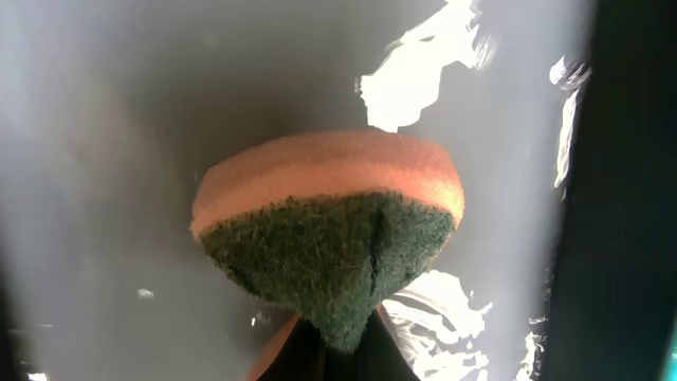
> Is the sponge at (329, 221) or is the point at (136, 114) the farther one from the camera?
the point at (136, 114)
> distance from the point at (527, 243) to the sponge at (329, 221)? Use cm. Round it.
8 cm
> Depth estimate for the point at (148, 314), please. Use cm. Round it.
11 cm
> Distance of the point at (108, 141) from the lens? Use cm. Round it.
10 cm
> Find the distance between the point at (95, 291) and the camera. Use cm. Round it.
11 cm
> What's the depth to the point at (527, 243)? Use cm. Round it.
11 cm
